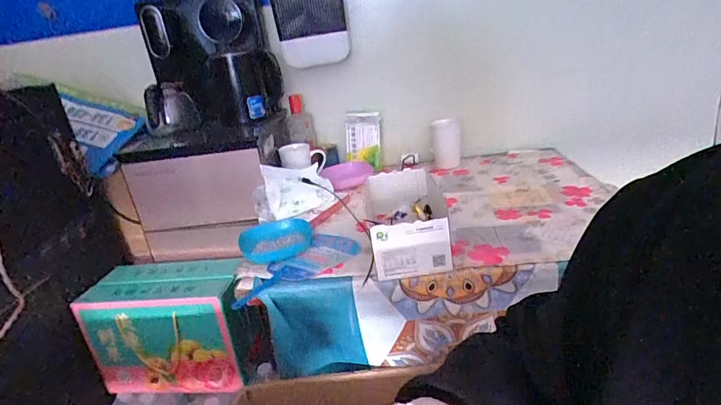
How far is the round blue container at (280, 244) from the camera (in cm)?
86.7
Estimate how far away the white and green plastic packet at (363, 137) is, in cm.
121.1
